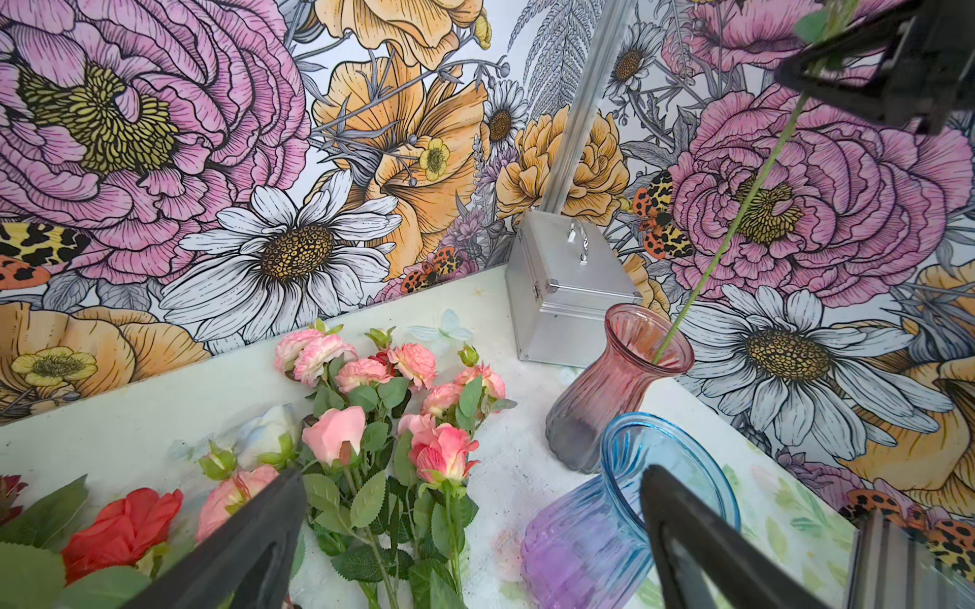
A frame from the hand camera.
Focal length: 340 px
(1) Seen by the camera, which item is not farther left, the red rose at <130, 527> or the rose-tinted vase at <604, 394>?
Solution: the rose-tinted vase
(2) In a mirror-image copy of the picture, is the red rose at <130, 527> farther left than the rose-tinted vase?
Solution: no
